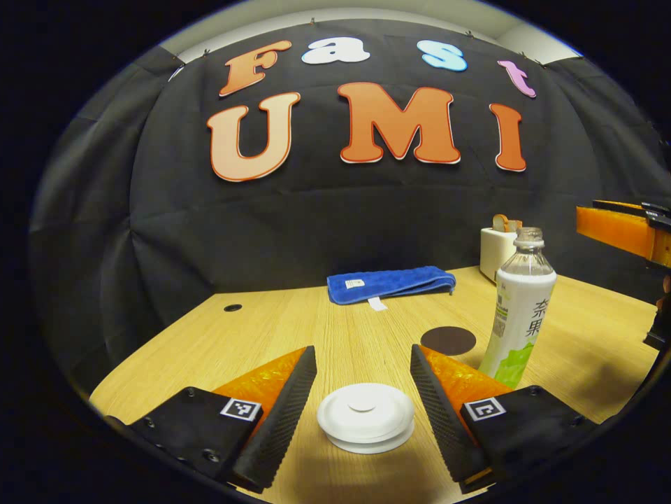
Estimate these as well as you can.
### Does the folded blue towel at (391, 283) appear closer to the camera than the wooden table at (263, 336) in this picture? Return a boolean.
false

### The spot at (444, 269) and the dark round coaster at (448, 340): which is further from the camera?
the spot at (444, 269)

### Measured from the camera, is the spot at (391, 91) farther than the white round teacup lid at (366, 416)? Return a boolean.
true

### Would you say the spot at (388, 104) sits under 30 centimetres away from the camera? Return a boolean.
false

